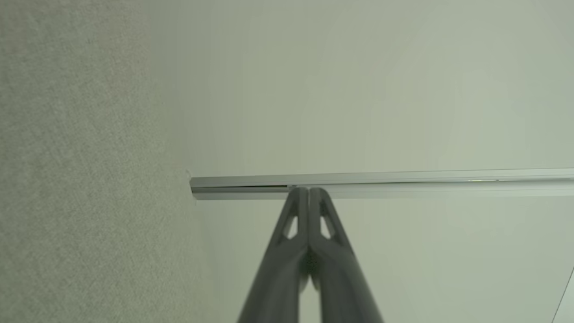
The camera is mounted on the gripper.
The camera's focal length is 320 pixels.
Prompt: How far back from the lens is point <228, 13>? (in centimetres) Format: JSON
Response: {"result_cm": 63.7}

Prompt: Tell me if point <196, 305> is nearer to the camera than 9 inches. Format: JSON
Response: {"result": false}

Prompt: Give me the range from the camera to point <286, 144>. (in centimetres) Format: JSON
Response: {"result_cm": 73.9}

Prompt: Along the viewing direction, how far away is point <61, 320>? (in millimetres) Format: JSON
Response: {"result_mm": 200}

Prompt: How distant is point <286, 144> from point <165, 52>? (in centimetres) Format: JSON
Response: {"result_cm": 31.0}

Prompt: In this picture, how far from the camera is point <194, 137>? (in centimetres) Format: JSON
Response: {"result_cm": 74.8}

